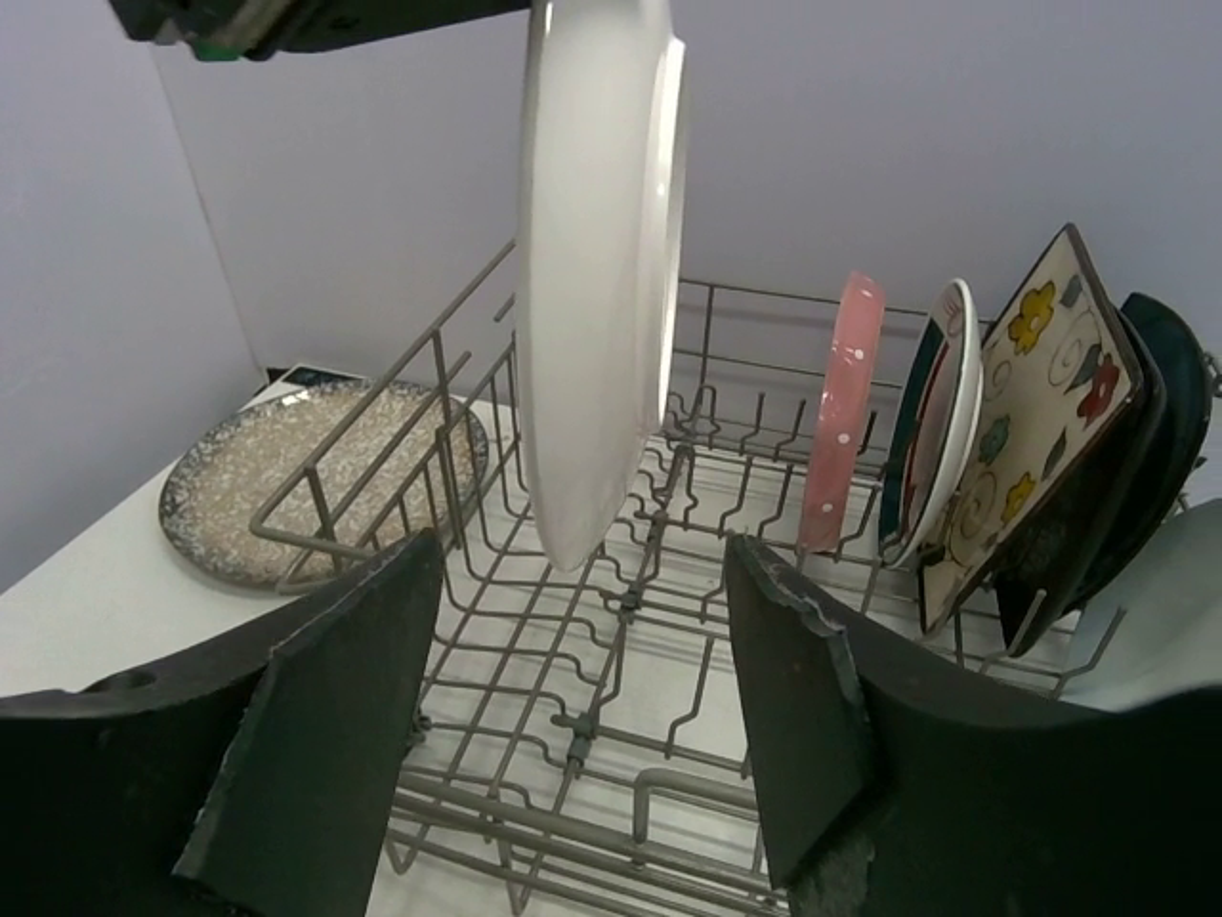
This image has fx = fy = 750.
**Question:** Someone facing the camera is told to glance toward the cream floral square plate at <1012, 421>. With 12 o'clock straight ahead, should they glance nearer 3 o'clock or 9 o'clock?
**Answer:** 9 o'clock

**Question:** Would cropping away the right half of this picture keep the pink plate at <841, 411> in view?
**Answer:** no

